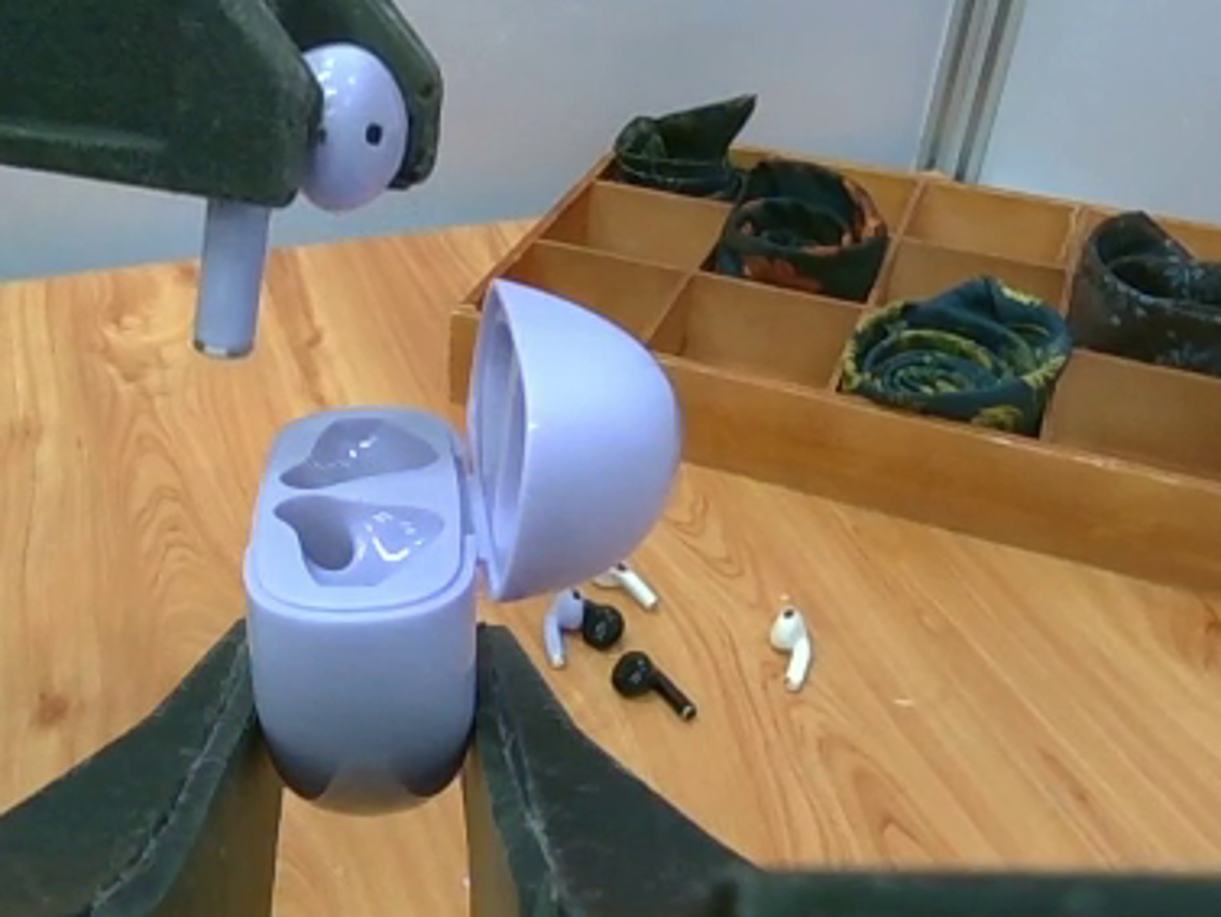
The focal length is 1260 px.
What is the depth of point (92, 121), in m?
0.118
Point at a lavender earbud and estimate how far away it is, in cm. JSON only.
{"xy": [341, 124], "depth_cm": 11.9}
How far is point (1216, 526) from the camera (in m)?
0.478
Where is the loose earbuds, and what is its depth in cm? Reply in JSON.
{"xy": [652, 682], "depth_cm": 45.0}
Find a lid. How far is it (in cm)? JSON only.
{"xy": [578, 439], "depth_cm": 10.3}
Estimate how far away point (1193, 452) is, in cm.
54.7
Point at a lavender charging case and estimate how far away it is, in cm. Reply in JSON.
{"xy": [361, 591], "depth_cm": 10.5}
